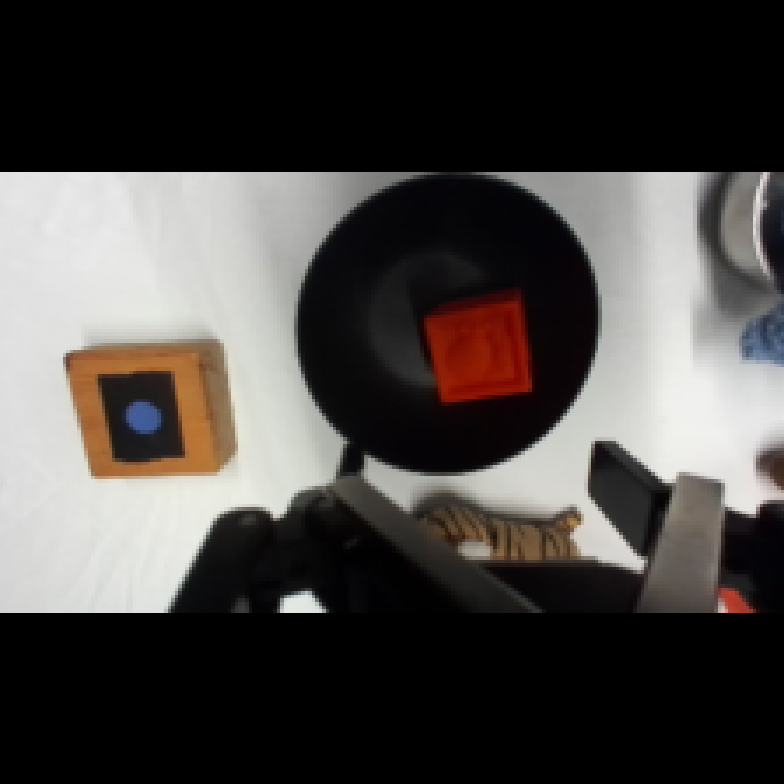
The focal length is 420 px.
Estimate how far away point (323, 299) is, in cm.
26.2
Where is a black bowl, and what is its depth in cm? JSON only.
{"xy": [418, 246], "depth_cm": 29.0}
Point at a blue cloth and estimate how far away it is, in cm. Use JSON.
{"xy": [764, 337], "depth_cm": 25.2}
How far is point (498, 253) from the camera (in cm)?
28.5
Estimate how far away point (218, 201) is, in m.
0.283
